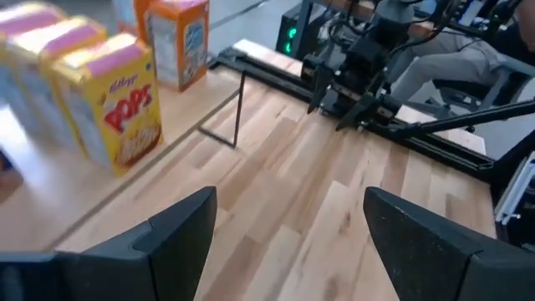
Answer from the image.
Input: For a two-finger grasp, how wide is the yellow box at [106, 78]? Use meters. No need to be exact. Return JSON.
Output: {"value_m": 0.08}
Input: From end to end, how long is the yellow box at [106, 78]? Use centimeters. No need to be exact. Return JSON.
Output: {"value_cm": 12}
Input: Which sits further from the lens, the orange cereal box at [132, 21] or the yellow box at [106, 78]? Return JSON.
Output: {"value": "orange cereal box"}
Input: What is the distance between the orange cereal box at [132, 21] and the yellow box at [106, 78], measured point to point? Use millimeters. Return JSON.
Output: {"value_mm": 180}
